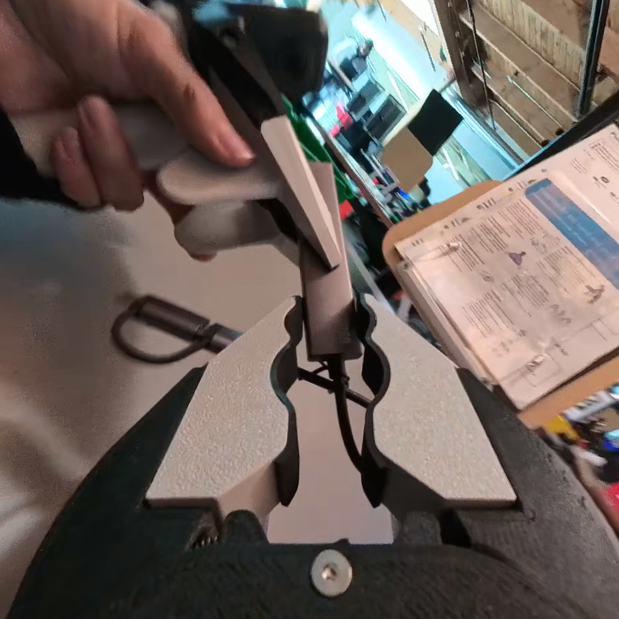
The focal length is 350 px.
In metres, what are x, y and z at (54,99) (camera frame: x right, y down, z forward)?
(-0.111, -0.092, 0.168)

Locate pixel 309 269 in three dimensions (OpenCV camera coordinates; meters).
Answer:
(0.001, -0.016, 0.149)

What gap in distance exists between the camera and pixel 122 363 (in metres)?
0.196

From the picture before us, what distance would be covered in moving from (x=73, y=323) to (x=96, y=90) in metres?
0.111

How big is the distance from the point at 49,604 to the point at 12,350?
147mm

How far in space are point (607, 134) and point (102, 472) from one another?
2.603ft

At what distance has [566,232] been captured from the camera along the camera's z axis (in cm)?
49.7

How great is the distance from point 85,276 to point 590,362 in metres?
0.545

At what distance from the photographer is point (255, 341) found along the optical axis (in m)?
0.104

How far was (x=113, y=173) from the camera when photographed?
0.543 feet

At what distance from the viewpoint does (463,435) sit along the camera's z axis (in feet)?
0.234

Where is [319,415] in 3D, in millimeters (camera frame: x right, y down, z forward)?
(10, 94, 302)

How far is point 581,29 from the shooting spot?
3860 mm

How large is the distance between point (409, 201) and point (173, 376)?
8.525ft

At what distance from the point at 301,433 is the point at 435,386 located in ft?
0.668

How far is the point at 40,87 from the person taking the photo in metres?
0.164

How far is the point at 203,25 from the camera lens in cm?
15.2

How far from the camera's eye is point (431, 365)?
0.301ft
